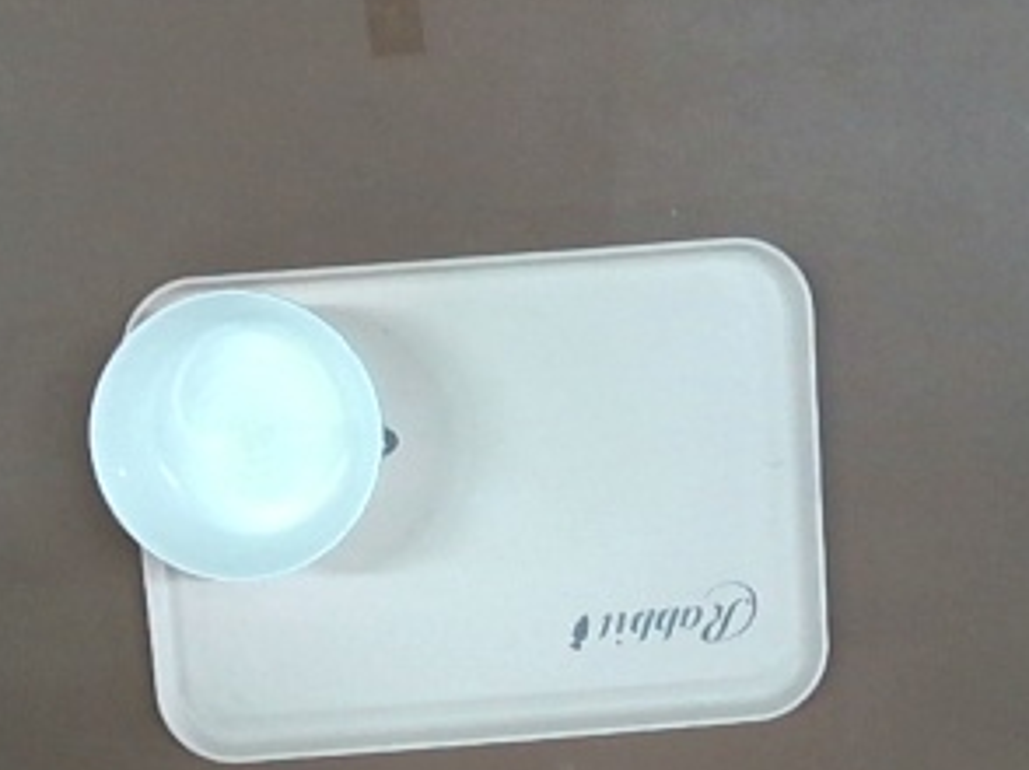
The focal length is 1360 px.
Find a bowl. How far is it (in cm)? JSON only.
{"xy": [236, 432], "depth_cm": 59.1}
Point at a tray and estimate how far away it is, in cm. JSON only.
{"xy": [621, 491], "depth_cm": 61.5}
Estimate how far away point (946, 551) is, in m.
0.624
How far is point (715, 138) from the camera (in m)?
0.601
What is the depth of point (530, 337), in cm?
60.7
